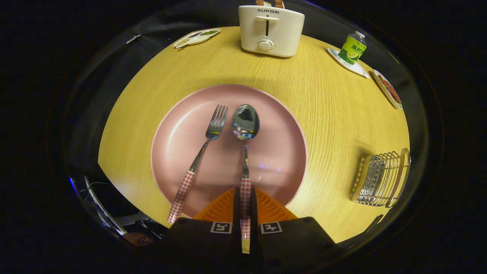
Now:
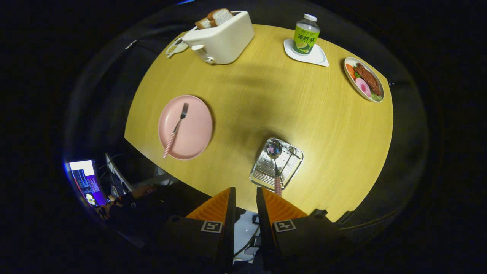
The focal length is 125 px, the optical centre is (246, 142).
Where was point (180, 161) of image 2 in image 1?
hidden
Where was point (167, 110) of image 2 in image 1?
[176, 115]
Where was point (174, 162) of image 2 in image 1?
hidden
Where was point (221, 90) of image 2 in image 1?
[288, 88]
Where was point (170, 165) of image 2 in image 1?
hidden
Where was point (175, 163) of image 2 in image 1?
hidden
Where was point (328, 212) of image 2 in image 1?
out of view
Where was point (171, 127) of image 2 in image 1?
[184, 151]
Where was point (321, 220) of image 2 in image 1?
on the gripper
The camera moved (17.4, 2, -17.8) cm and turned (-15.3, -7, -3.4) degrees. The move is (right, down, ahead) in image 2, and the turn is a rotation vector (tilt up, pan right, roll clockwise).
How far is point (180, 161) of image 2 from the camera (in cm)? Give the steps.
Match in image 1: hidden, so can't triangulate
Estimated depth: about 36.4 cm
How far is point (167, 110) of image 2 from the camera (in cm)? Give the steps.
Match in image 1: (176, 115)
Lens distortion: too large to triangulate
Estimated depth: about 33.8 cm
